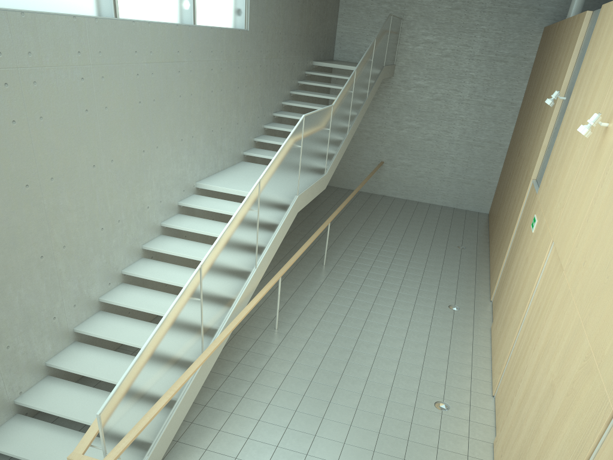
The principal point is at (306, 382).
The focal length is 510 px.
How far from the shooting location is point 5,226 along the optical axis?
4.36 metres

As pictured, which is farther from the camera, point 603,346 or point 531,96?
point 531,96

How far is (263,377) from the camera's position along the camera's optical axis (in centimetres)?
627

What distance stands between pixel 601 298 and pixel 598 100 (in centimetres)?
266

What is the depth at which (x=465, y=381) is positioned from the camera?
6644mm

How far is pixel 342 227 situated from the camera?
11.4 metres

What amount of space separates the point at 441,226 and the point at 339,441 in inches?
339

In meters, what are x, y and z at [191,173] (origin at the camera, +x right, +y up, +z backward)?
(-1.64, 2.96, -7.23)

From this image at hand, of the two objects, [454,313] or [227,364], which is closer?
[227,364]

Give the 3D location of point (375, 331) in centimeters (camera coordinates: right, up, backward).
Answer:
(102, 75, -754)

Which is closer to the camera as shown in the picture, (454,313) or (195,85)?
(195,85)

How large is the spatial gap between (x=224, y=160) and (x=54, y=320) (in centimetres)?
434

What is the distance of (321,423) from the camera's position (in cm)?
565

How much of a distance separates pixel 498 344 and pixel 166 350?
4565 millimetres

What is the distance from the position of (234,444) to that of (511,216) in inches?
262

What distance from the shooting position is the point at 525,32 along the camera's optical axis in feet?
37.4

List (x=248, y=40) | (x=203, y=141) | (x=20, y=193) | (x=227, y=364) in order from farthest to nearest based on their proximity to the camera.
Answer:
1. (x=248, y=40)
2. (x=203, y=141)
3. (x=227, y=364)
4. (x=20, y=193)

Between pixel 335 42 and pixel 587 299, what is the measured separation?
11.9m

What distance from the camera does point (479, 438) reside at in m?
5.71

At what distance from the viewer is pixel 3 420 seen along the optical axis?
16.1 ft

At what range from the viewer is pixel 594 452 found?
291 centimetres

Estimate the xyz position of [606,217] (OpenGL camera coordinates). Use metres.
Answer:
(2.17, 1.19, -3.68)

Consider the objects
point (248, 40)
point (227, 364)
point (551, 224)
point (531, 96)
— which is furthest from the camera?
point (531, 96)
